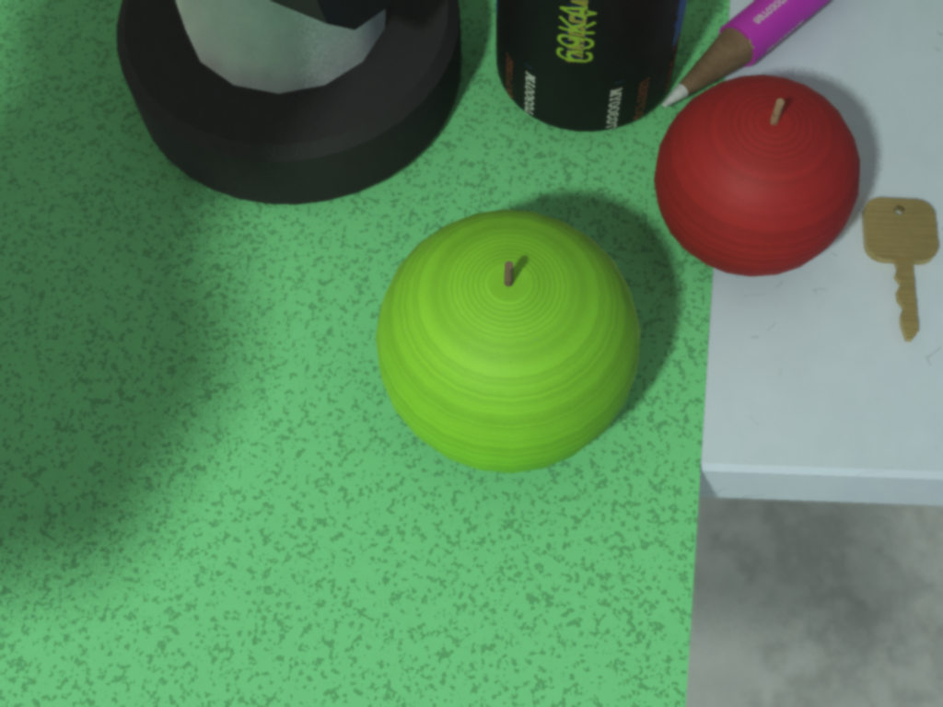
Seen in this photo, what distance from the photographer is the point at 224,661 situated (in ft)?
1.257

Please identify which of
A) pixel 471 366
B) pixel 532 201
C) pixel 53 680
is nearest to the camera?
pixel 471 366

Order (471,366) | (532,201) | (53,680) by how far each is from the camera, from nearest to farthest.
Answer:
(471,366) < (53,680) < (532,201)

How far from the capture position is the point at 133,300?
1.434 ft

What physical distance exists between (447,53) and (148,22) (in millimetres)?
106

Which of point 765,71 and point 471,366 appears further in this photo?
point 765,71

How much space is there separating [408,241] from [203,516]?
119 millimetres

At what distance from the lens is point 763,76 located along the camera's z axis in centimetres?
40.7

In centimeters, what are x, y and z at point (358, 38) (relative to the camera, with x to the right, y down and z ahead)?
(-3.8, -10.6, 42.5)

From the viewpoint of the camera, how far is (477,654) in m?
0.382

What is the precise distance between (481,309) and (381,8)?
108mm

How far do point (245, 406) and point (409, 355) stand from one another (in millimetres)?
85

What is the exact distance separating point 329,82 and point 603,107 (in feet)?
0.316

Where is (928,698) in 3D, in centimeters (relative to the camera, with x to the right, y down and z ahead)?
(42.7, 32.2, 117.6)

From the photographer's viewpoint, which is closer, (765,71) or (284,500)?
(284,500)

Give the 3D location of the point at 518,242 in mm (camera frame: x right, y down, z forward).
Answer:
(13, -32, 361)

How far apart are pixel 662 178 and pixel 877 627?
3.009ft

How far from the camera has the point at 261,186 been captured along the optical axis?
43.8 centimetres

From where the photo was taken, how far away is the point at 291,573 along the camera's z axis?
39.4 cm

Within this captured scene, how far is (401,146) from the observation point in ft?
1.451

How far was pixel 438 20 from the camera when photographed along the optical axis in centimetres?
44.3

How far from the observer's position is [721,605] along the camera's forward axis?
3.995 ft

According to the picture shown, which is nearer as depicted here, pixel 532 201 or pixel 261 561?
pixel 261 561
